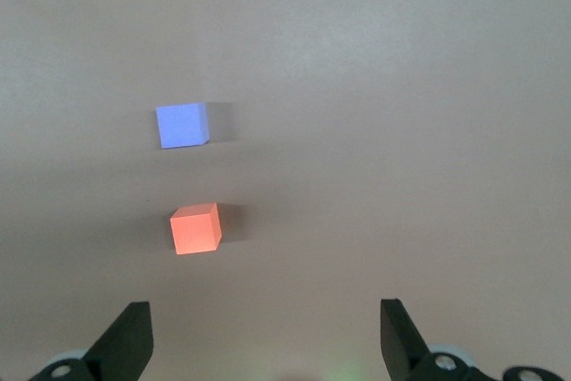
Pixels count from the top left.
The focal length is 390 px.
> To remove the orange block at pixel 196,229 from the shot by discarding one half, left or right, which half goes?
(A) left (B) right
(A) left
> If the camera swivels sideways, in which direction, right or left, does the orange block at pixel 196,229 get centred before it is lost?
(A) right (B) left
(B) left
